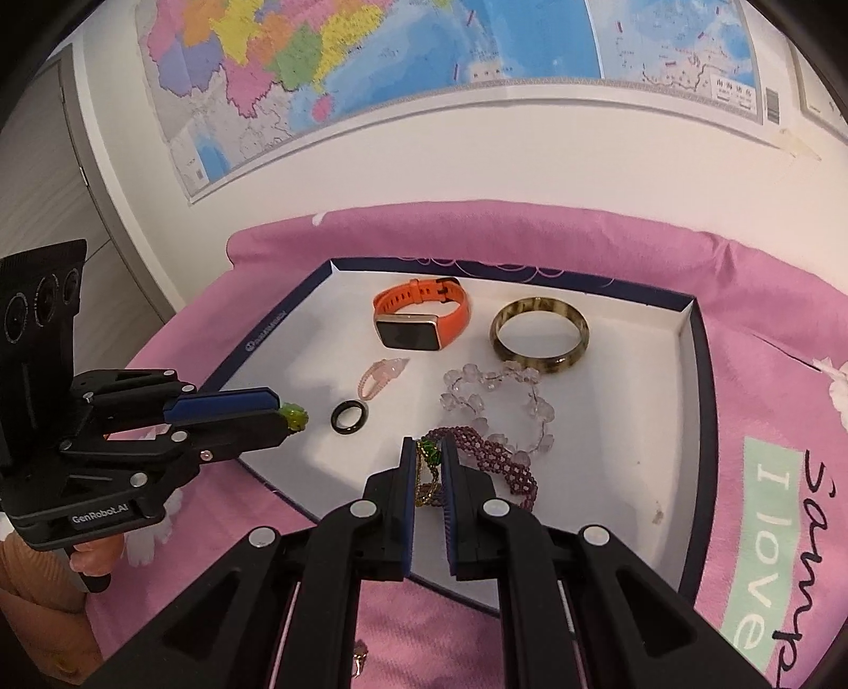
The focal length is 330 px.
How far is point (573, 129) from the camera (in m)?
0.182
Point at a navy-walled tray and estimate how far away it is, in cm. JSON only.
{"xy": [698, 371], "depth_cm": 12.6}
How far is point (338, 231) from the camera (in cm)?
35.6
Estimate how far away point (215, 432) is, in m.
0.113
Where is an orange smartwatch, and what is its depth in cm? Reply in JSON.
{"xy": [419, 318], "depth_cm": 19.5}
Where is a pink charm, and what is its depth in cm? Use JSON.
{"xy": [385, 373], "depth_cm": 19.8}
